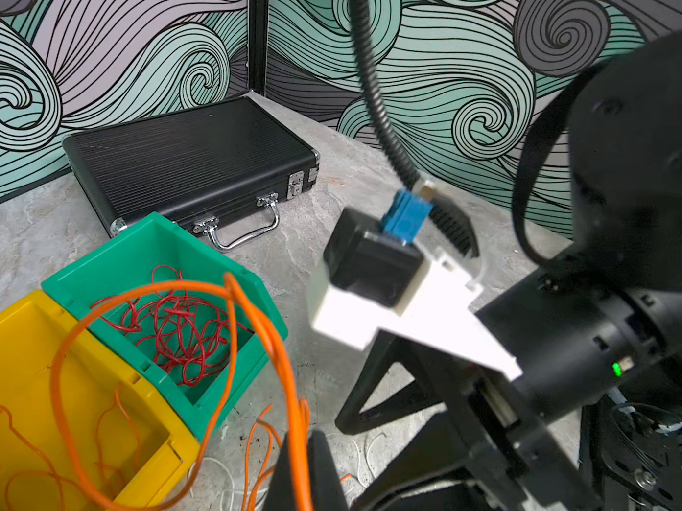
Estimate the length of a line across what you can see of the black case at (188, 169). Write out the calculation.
True span ≈ 29.9 cm
Edges: (85, 192), (307, 144)
Apparent span = √((307 - 85)² + (192 - 144)²) = 227 px
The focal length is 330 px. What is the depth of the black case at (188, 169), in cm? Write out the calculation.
Distance from the camera = focal length × true span / apparent span = 330 × 29.9 / 227 = 43.5 cm
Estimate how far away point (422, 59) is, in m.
0.588
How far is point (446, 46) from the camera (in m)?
0.558
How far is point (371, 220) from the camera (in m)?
0.119
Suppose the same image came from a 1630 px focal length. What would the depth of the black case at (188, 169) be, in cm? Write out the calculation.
Distance from the camera = focal length × true span / apparent span = 1630 × 29.9 / 227 = 214.7 cm
